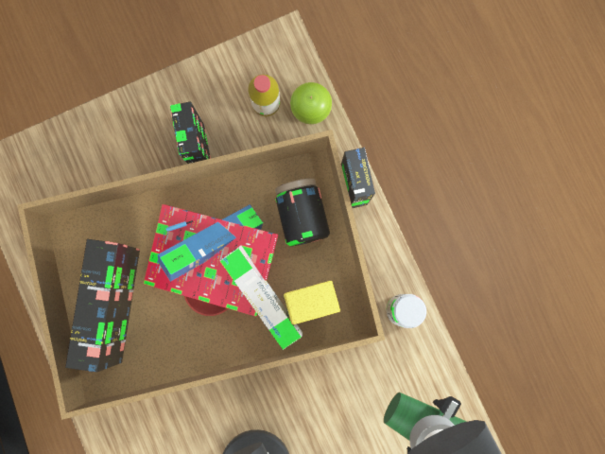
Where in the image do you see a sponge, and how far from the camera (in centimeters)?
(311, 303), 130.7 centimeters

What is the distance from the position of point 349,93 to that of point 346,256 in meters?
1.067

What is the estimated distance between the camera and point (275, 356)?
1.404 m

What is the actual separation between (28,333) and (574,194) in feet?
5.992

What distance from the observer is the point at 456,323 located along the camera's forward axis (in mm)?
2289

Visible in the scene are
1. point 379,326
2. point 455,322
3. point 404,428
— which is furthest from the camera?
point 455,322

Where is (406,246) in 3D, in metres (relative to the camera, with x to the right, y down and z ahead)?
(0.208, 0.039, 1.427)

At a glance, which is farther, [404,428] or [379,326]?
[379,326]

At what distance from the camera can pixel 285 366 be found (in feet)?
4.609

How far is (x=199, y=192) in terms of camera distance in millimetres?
1435

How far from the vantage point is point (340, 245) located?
142.4cm

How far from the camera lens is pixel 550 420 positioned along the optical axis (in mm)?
2259

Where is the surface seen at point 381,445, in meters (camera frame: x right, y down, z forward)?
(0.154, 0.426, 1.390)

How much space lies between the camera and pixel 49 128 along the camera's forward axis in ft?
4.760

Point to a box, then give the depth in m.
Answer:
(189, 132), 1.272 m

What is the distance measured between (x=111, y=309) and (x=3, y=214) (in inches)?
14.00

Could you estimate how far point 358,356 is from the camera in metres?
1.407

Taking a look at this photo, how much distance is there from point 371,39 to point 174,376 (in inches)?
56.22

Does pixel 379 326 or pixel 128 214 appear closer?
pixel 379 326
